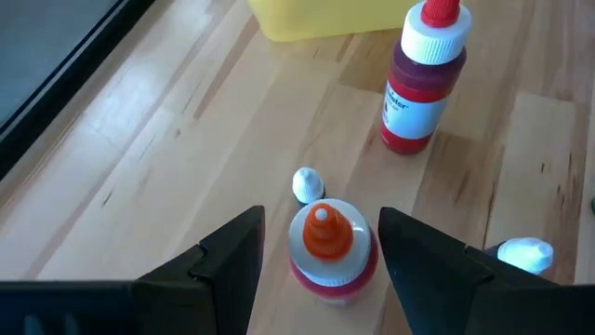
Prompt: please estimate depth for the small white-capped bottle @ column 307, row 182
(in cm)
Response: 17.1 cm.

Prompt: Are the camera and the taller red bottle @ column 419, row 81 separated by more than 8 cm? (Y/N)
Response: Y.

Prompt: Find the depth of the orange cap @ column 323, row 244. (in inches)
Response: 4.0 in.

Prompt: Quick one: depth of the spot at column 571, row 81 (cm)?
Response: 21.4 cm.

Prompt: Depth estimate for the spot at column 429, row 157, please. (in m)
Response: 0.206 m.

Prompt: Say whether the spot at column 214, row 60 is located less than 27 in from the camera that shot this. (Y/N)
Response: Y.

